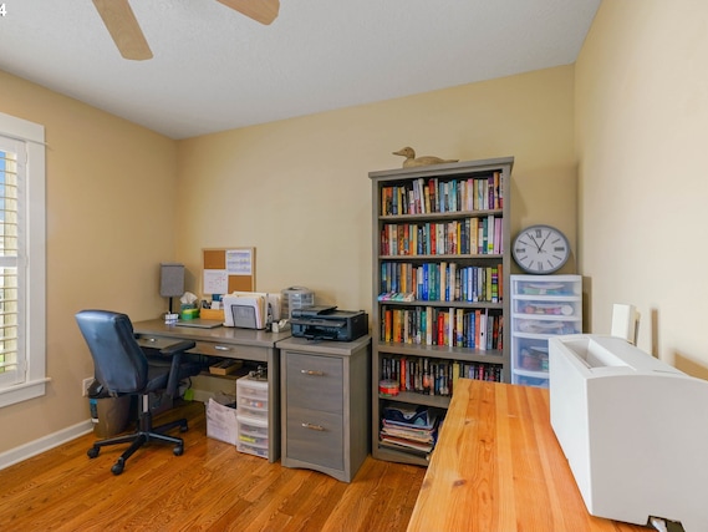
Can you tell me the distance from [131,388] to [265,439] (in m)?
0.89

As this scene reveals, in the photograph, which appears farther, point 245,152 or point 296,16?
point 245,152

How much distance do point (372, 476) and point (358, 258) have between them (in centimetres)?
142

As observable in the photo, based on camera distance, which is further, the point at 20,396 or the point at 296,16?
the point at 20,396

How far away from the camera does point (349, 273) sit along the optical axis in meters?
2.54

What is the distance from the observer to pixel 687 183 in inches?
33.3

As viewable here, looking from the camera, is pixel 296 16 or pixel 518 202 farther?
pixel 518 202

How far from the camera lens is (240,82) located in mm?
2190

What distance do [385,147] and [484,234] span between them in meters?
0.99

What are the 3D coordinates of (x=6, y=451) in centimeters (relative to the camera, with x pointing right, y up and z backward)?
(-216, -115, -201)

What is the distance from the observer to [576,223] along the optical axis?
78.2 inches

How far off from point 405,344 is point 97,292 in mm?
2364

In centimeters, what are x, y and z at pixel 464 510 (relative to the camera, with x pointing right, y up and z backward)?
(20, -45, -61)

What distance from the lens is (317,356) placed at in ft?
6.52

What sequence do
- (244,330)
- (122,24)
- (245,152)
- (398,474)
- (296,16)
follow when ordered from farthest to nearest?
(245,152)
(244,330)
(398,474)
(296,16)
(122,24)

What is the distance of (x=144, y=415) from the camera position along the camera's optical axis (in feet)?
7.27

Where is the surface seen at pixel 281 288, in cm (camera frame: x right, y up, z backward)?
(-61, -19, -277)

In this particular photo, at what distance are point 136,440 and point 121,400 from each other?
417mm

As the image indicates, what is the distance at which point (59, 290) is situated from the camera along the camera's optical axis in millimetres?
2274

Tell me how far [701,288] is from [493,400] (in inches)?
24.6

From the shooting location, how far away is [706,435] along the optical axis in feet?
1.80

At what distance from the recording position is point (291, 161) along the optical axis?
8.93 feet

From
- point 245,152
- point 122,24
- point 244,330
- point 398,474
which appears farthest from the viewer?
point 245,152
